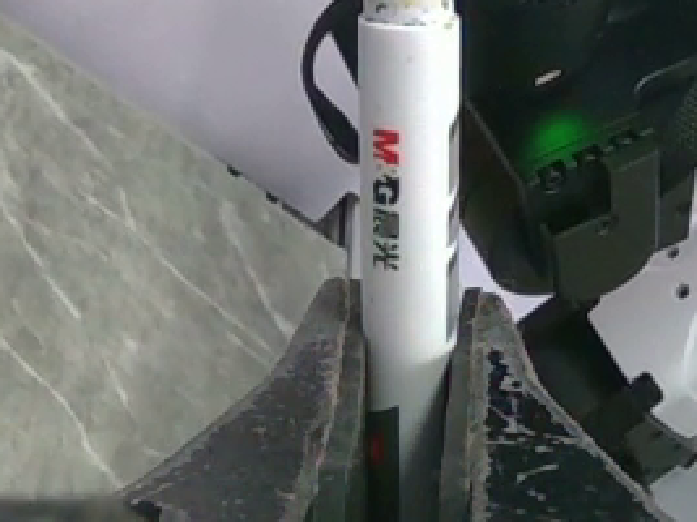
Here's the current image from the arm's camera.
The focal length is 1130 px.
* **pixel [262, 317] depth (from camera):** 0.593 m.
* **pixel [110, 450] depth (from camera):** 0.458 m.
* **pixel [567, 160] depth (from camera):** 0.271 m.
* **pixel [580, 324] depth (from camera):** 0.447 m.
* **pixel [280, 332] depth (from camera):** 0.593 m.
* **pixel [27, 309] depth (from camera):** 0.482 m.
